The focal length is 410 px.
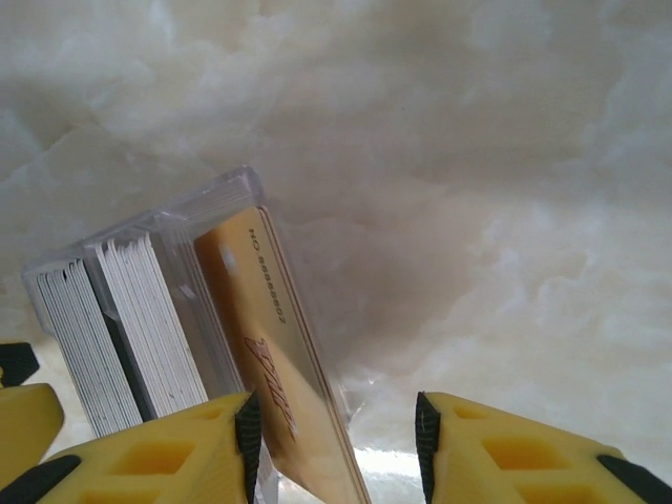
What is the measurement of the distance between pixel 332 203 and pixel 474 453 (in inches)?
4.46

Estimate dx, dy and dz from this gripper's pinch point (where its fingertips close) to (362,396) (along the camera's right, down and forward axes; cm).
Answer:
(1.0, 2.2, 7.7)

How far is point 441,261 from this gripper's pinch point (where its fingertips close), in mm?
82

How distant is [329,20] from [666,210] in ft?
0.450

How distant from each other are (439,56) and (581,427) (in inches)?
5.84

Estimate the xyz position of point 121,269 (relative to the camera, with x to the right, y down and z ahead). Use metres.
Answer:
(-0.062, 0.004, 0.118)

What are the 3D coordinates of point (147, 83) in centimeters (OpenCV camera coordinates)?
(-7.9, -7.2, 17.0)

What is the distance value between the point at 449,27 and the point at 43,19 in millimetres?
170

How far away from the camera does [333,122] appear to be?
0.518ft

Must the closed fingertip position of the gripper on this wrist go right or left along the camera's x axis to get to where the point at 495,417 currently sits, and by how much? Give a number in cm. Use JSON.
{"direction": "right", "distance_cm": 2.9}

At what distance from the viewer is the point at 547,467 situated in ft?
0.213

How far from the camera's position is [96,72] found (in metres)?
0.174

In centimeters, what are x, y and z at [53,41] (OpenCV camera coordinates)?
(-12.2, -9.3, 17.6)

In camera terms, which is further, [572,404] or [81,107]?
[81,107]

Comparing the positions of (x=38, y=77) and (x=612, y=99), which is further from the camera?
(x=38, y=77)

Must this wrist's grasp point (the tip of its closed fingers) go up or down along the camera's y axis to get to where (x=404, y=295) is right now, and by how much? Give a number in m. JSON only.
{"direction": "up", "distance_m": 0.020}

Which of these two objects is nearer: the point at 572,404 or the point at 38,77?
the point at 572,404

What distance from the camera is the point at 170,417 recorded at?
0.077m

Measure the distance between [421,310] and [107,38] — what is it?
0.563 feet

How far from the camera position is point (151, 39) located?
0.550 ft

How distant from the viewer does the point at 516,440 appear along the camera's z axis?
7.0cm

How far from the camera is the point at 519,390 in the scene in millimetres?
158

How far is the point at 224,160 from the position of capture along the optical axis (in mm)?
169

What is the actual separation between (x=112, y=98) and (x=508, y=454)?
192 mm

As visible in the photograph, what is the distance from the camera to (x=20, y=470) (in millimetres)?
113
